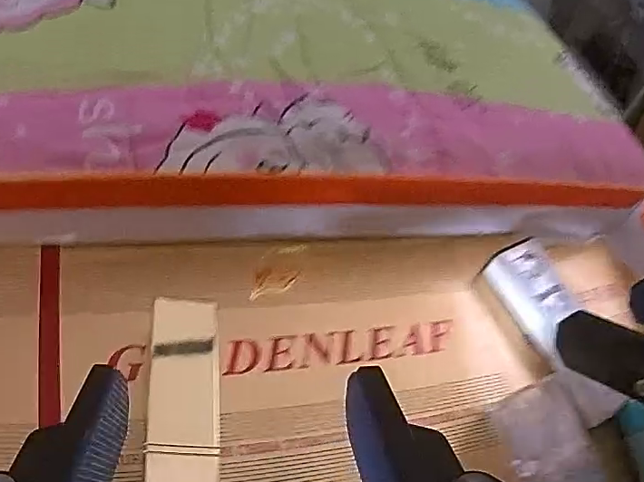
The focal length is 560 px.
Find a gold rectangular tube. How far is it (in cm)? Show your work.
Location: (181, 411)
Endpoints: (146, 407), (220, 408)
Size in the image = √((220 - 146)² + (408 - 407)²) = 74 px
True size ≈ 1.8 cm
Depth = focal length × true size / size in the image = 560 × 1.8 / 74 = 13.6 cm
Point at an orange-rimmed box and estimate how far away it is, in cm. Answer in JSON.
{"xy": [279, 189], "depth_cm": 17.4}
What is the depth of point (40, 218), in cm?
16.5
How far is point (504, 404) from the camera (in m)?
0.156
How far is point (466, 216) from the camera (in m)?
0.201
